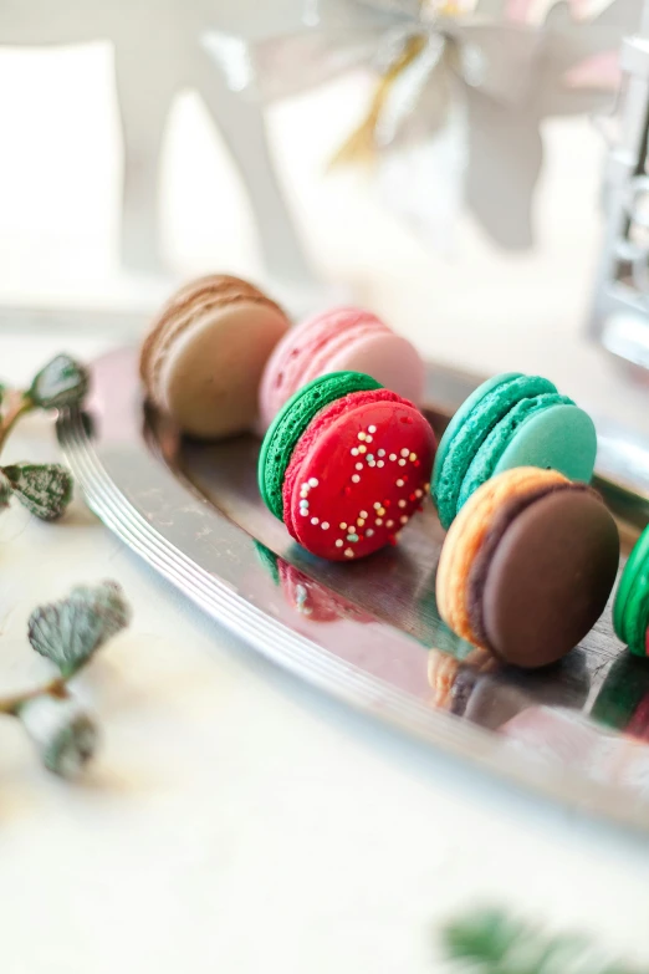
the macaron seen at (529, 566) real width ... 4.2 cm
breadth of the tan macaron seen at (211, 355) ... 4.7 cm
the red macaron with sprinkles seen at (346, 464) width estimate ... 4.7 cm
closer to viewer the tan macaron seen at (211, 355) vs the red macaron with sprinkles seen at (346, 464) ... the red macaron with sprinkles
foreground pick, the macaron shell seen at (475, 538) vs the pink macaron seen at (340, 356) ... the macaron shell
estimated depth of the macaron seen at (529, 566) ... 32.8 cm
